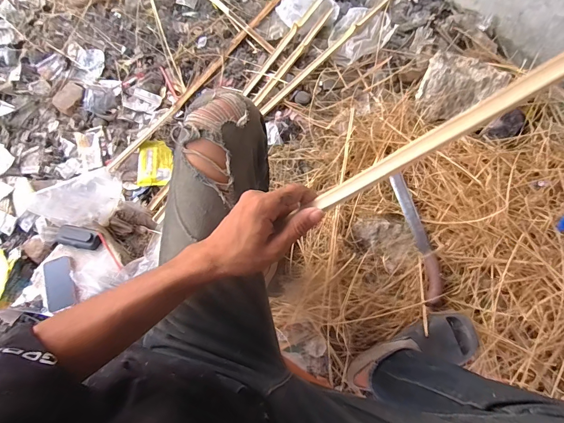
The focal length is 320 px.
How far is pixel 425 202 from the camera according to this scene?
0.880 meters

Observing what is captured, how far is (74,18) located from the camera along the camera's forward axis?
1106 mm

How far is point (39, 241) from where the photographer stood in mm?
895

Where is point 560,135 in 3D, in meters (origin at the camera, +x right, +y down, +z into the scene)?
(0.777, -0.211, 0.902)

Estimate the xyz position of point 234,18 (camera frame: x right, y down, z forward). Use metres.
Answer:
(-0.161, -0.652, 1.096)

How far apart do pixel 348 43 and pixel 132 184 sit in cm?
80.2

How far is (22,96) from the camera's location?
1.021 metres

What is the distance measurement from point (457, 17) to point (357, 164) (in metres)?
0.584

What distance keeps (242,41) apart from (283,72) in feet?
0.631

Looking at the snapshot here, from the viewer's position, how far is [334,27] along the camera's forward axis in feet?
3.547

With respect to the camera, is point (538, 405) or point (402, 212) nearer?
point (538, 405)

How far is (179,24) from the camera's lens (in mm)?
1100

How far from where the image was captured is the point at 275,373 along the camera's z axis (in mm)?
486

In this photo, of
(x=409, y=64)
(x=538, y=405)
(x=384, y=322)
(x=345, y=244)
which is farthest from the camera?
(x=409, y=64)

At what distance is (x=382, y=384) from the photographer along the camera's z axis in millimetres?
617

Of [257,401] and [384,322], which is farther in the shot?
[384,322]

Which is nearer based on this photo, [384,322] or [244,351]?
[244,351]

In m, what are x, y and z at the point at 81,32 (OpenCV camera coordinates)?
(-0.679, -0.607, 1.095)

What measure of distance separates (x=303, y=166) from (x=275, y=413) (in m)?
0.637

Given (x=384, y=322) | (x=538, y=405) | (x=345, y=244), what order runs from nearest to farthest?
(x=538, y=405) < (x=384, y=322) < (x=345, y=244)

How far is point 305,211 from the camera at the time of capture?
331mm

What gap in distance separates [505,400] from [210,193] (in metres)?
0.473

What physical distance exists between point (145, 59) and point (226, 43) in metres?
0.272
